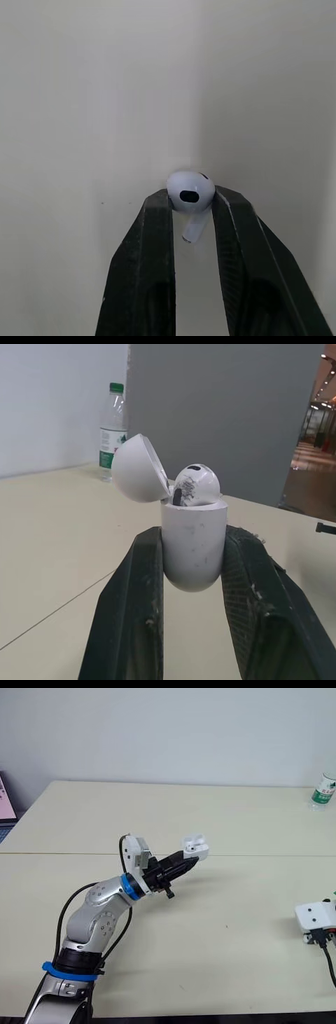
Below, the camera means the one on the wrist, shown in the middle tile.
<question>If I'm looking through this camera, how far away is the earbud case at (194, 547)? (in cm)</question>
<answer>7.9</answer>
<question>How do the spot at pixel (144, 590) and the spot at pixel (160, 536) compare, which is closer to the camera?</question>
<answer>spot at pixel (144, 590)</answer>
<question>which is deeper the spot at pixel (298, 597) or the spot at pixel (87, 458)</question>
<answer>spot at pixel (87, 458)</answer>
<question>i need the depth for the spot at pixel (295, 414)
(in cm)</question>
<answer>80.0</answer>
<question>How much distance separates the camera from the spot at pixel (111, 580)? (in cm)</question>
<answer>7.0</answer>
<question>What's the depth of the spot at pixel (194, 575) in this frame? (in cm)</question>
<answer>8.2</answer>
<question>How much is the distance from the earbud case at (194, 547) to the spot at pixel (144, 590)? (in cm)</question>
<answer>2.2</answer>
<question>Estimate the real-world distance between the spot at pixel (87, 458) and the spot at pixel (160, 536). (in cm)</question>
<answer>74.5</answer>
